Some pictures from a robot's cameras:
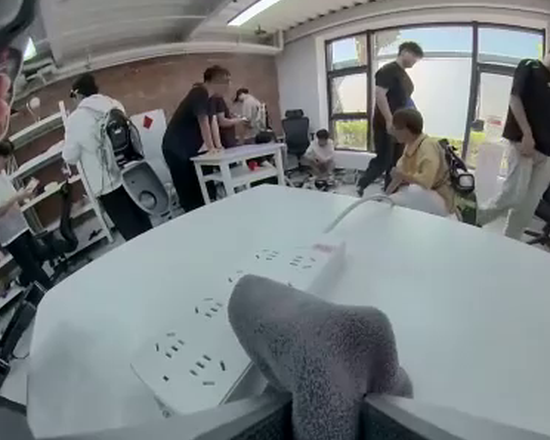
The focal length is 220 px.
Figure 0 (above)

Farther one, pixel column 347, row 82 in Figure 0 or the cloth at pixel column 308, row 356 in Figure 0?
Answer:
Pixel column 347, row 82 in Figure 0 is further.
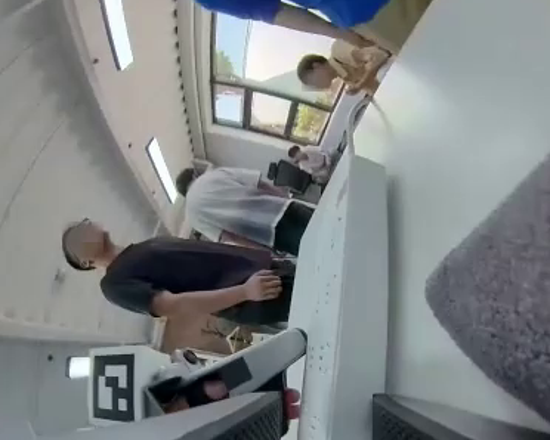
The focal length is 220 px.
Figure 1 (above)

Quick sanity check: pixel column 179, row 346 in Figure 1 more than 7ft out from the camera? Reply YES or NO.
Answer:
YES.
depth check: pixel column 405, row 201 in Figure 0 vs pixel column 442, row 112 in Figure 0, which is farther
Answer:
Pixel column 442, row 112 in Figure 0 is the more distant one.
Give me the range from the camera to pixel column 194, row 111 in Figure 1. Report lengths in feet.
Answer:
13.0ft, roughly.
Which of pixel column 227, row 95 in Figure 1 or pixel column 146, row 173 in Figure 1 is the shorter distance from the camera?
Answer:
Pixel column 146, row 173 in Figure 1 is closer.
